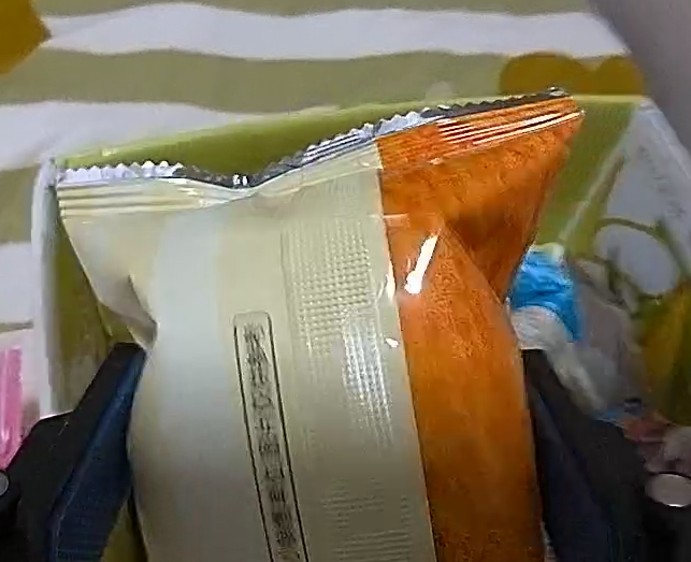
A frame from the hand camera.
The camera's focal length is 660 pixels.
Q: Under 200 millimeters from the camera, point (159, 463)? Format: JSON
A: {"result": true}
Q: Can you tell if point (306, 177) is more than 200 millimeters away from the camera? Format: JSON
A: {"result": false}
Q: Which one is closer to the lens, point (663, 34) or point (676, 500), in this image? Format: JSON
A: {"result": "point (676, 500)"}
